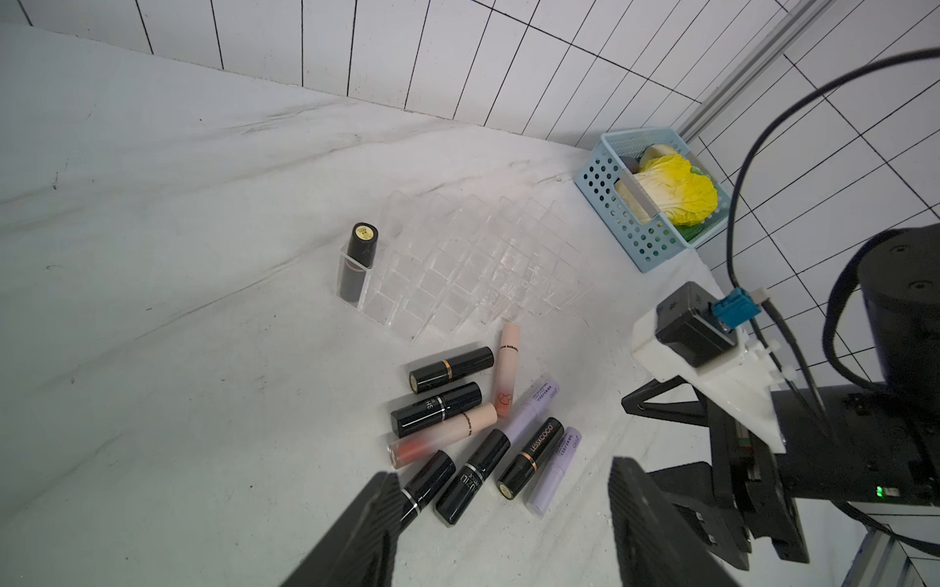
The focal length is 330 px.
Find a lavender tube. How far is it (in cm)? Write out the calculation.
Position in the image: (556, 467)
Edges: (533, 513), (576, 429)
Apparent size = sqrt((576 - 533)^2 + (513 - 429)^2) = 94 px
True size: about 8.3 cm
Distance from the camera = focal length * true size / apparent size = 330 * 8.3 / 94 = 29.1 cm
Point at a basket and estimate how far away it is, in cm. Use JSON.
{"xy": [651, 241], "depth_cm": 48.9}
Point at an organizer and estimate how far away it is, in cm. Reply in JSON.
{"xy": [478, 261], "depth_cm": 38.3}
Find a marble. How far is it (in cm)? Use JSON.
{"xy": [200, 394], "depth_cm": 22.0}
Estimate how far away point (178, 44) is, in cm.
33.9
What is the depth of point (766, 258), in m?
0.63
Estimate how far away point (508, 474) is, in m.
0.27
